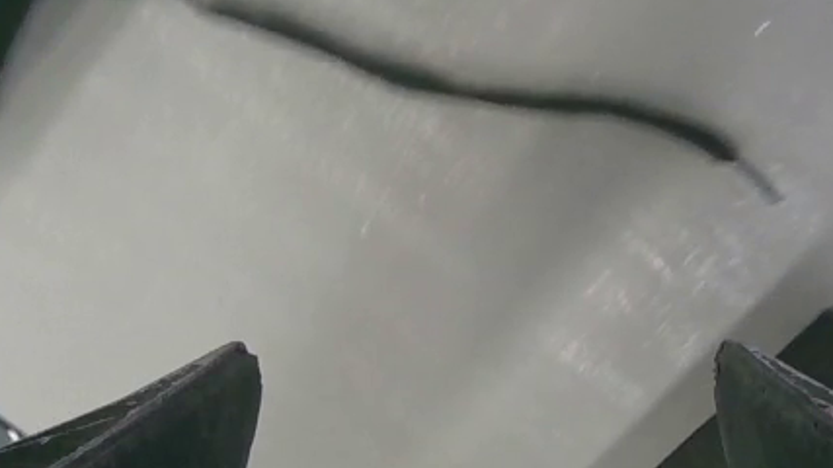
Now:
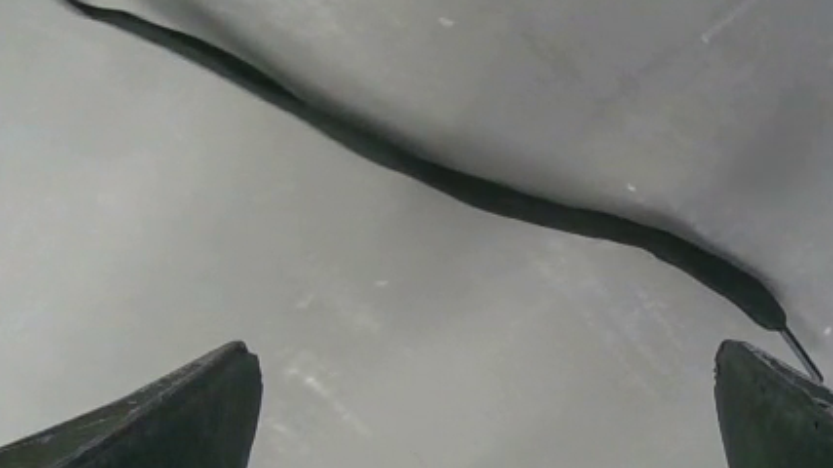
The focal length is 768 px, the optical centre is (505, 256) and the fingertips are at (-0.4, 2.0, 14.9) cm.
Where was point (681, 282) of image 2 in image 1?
[648, 138]
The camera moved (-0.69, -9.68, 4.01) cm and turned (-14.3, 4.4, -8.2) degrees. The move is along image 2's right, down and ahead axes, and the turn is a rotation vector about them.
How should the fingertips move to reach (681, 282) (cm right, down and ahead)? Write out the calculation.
In image 1: (648, 138)
Lens distortion: small
Corrected for the turn = (648, 138) rotated by (14.3, -4.4, 8.2) degrees = (626, -48)
Shift in y = -48 - 282 = -330 px
Pixels from centre = -48 - 256 = -304 px
Depth = (focal length * move down - pixels from centre * move ahead) / shift = (768 * (-9.68) - (-304) * 4.01) / (-330) = (-7434.24 - (-1219.04)) / (-330) = -6215.2 / (-330) = 18.8 cm
Right of the camera = (x - centre x) * depth / focal length = (681 - 505) * 18.8 / 768 = 4.3 cm
Down from the camera = (y - centre y) * depth / focal length = (282 - 256) * 18.8 / 768 = 0.6 cm
From the fingertips = (right, down, depth) - fingertips = (4.3, 0.6, 18.8) - (-0.4, 2.0, 14.9) = (4.7, -1.4, 3.9) cm
Would the fingertips close on that exact spot? no
